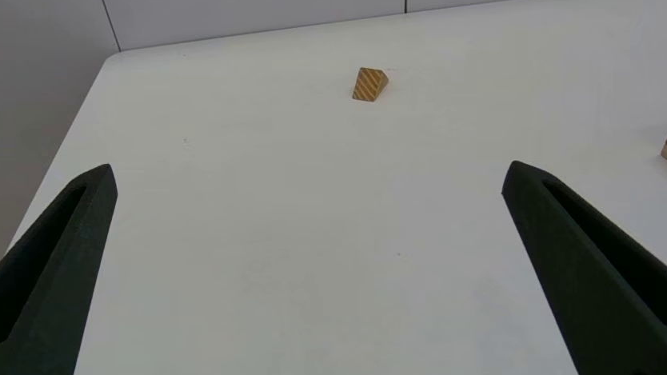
Work out how much farther point (498, 18) lies from the camera than point (609, 274) does.
Options: 59.7 cm | 130.3 cm | 88.2 cm
-> 59.7 cm
What depth would a depth sensor at the camera report for point (153, 154)?
Options: 50.3 cm | 32.7 cm | 77.3 cm
-> 50.3 cm
Camera distance of point (649, 114)?
Options: 50.3 cm | 123.0 cm | 78.7 cm | 32.2 cm
-> 50.3 cm
how far away is point (255, 346) from the camera in this shot
Options: 68.0 cm | 33.0 cm
-> 33.0 cm
distance from camera to point (111, 262)?
Options: 57.6 cm | 39.2 cm | 84.6 cm | 124.3 cm
-> 39.2 cm
Report the depth value at point (228, 213).
Options: 96.0 cm | 64.3 cm | 43.1 cm
-> 43.1 cm
